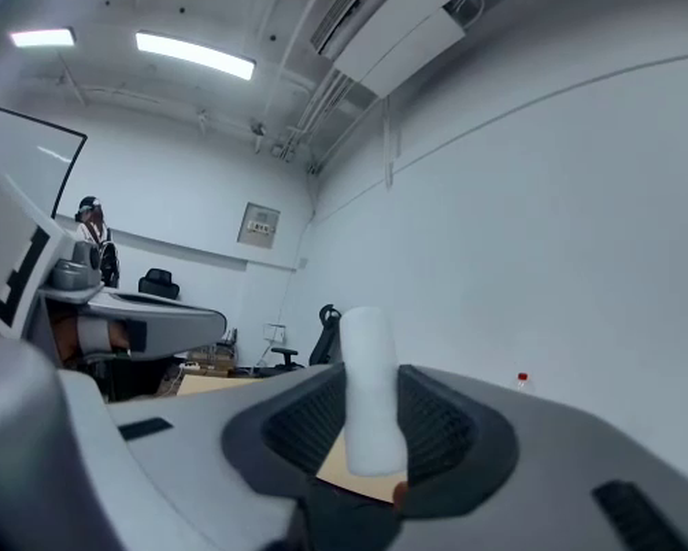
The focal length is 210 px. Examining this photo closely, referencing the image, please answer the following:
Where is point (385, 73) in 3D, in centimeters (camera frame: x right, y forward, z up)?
(27.7, 120.1, 161.0)

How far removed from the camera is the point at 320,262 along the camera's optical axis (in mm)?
2402

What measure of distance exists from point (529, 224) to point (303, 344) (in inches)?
92.60

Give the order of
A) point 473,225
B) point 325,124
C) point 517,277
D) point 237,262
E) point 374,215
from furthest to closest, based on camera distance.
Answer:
point 237,262, point 325,124, point 374,215, point 473,225, point 517,277

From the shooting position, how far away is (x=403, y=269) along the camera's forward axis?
1.208 m

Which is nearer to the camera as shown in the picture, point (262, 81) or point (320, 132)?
point (262, 81)

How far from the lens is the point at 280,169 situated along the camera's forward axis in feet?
9.542

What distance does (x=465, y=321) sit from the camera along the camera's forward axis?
799 mm

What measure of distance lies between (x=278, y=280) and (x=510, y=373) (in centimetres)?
283.5

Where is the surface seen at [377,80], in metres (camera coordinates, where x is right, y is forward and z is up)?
(0.223, 1.283, 1.610)

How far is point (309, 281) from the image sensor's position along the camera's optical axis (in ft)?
8.569

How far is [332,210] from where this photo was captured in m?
2.434

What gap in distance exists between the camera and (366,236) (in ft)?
5.398

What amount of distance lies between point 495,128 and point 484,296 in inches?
34.40

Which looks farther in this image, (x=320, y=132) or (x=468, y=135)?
(x=320, y=132)

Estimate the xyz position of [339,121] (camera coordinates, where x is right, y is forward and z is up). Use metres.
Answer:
(-0.115, 2.256, 1.955)

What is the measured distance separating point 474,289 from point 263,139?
3.239 meters

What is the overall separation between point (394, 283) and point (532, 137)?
1.079 meters

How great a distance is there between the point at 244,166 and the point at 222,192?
50.1 centimetres

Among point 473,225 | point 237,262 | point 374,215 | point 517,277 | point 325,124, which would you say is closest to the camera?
point 517,277

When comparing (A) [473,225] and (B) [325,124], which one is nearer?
(A) [473,225]

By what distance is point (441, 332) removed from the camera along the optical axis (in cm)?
89.6

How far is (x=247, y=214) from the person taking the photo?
272.0 cm
